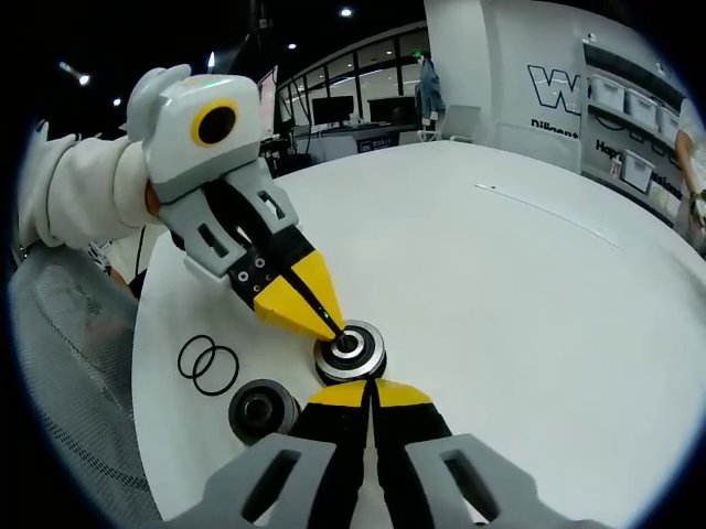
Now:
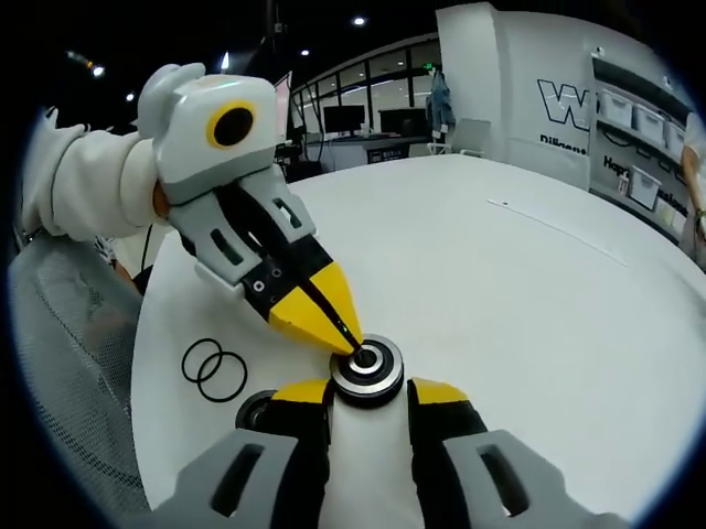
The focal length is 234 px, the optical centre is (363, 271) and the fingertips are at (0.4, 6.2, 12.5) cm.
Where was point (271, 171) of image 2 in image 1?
[257, 165]
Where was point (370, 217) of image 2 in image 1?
[357, 206]
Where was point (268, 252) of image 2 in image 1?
[253, 244]
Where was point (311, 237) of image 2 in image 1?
[294, 227]
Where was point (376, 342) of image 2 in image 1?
[359, 327]
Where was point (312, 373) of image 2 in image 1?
[300, 361]
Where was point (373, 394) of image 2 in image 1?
[355, 378]
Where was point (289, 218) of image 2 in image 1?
[274, 210]
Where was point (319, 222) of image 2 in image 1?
[304, 213]
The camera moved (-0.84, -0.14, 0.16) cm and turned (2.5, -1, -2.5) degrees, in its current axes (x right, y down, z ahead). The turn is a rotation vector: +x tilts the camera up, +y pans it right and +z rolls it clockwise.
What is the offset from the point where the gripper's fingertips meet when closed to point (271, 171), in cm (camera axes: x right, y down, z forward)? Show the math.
Match in image 1: (257, 165)
Lens distortion: too large to triangulate
Estimated depth ~ 13.2 cm
Right of the camera ~ -5.8 cm
Down from the camera ~ -6.4 cm
Offset = (right, down, depth) - fingertips = (-5.8, -6.4, 13.2) - (0.4, 6.2, 12.5) = (-6.2, -12.6, 0.7) cm
Between the fingers? no
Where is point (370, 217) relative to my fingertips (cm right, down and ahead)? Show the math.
Match in image 1: (357, 206)
Lens distortion: small
Corrected for the turn = (357, 206) rotated by (-2.5, 1, 2.5) degrees = (364, 217)
Parallax in x = 364 - 370 = -6 px, too small to triangulate
Estimated depth ~ 33.8 cm
Right of the camera = (x - centre x) * depth / focal length = (370 - 363) * 33.8 / 234 = 1.0 cm
Down from the camera = (y - centre y) * depth / focal length = (217 - 271) * 33.8 / 234 = -7.8 cm
Offset = (right, down, depth) - fingertips = (1.0, -7.8, 33.8) - (0.4, 6.2, 12.5) = (0.6, -14.0, 21.3) cm
Between the fingers? no
